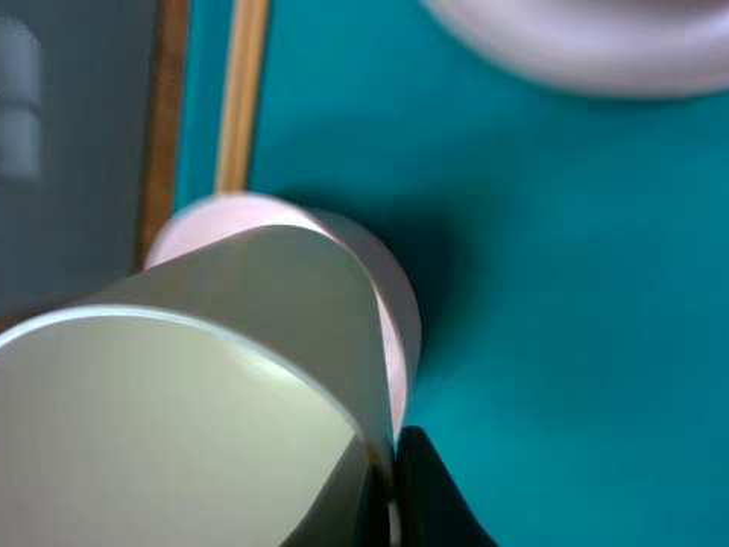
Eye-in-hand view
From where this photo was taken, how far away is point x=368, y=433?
0.078 m.
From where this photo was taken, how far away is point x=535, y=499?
0.204 m.
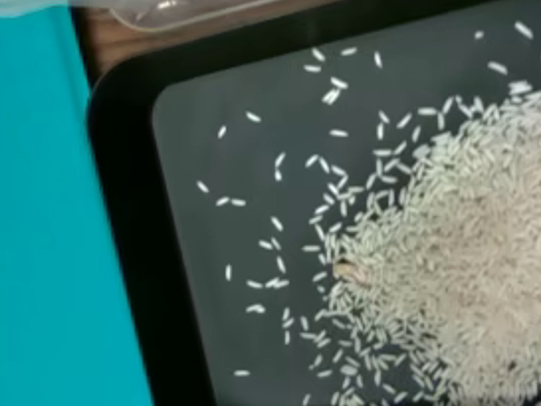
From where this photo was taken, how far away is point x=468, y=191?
0.251 m.
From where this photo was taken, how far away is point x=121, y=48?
0.273 m.
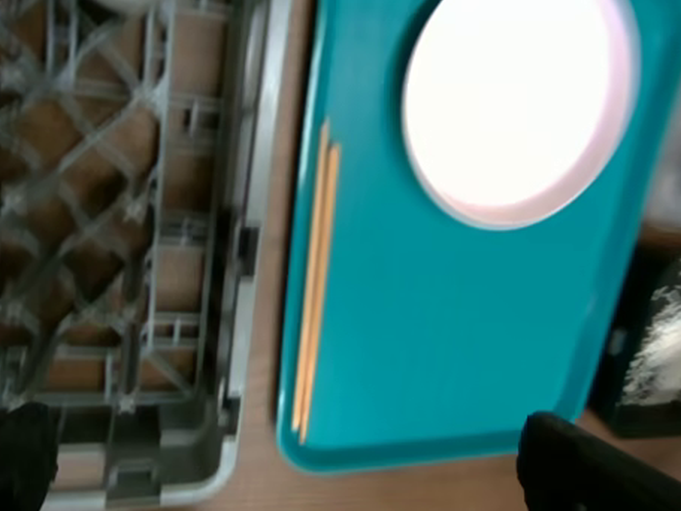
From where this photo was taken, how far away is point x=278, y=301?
0.361 m.
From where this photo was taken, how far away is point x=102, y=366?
0.320 m.
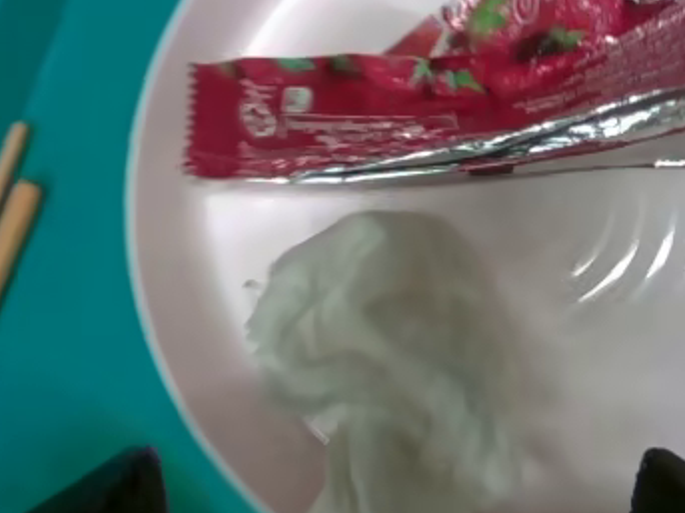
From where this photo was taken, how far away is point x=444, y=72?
0.146 m.
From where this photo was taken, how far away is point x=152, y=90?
0.164 m.
